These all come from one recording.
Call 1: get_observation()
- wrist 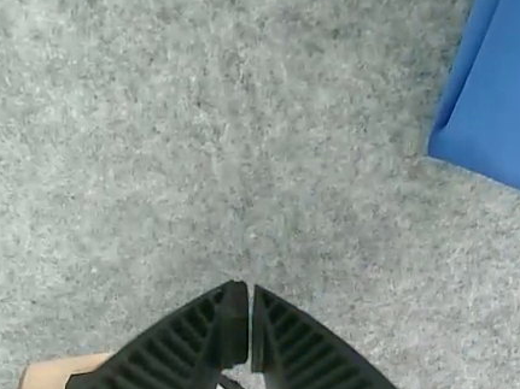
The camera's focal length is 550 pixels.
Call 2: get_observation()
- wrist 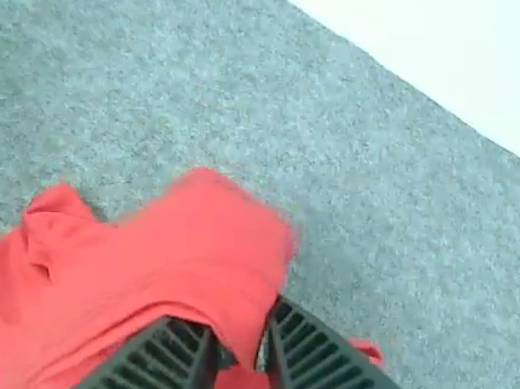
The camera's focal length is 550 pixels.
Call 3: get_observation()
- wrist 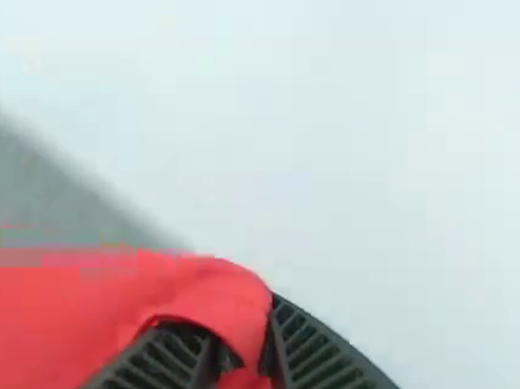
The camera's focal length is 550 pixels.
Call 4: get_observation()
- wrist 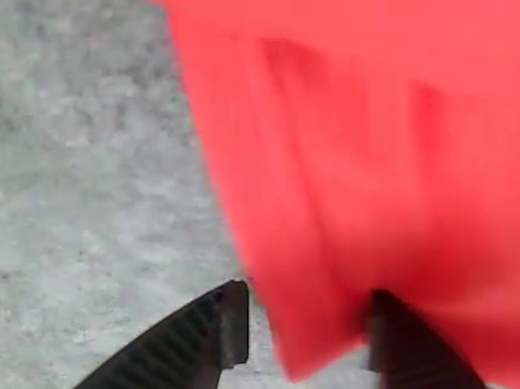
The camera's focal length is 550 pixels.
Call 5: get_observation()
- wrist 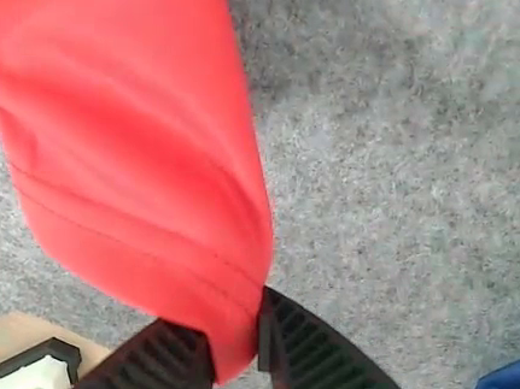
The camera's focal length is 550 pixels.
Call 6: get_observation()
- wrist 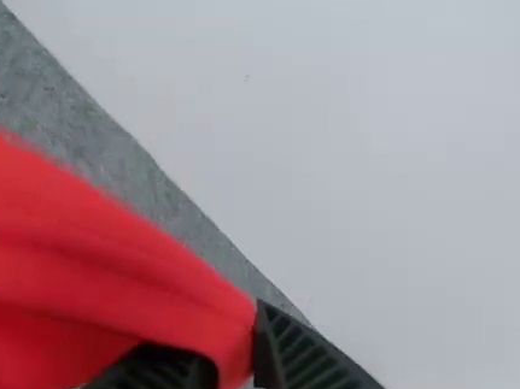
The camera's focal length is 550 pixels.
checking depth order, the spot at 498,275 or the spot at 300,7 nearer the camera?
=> The spot at 300,7
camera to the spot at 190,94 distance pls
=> 43.1 cm
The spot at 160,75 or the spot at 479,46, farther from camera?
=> The spot at 160,75
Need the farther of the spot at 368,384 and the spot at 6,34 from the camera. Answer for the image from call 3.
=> The spot at 6,34
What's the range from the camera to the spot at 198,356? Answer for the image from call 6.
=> 10.9 cm
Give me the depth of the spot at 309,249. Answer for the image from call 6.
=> 51.8 cm
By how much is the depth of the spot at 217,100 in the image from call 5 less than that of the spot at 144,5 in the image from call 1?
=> 6.0 cm
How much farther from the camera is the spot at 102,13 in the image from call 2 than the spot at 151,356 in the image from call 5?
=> 32.0 cm
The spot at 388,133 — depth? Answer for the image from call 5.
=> 20.1 cm
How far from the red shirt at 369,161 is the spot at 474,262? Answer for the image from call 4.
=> 3.2 cm
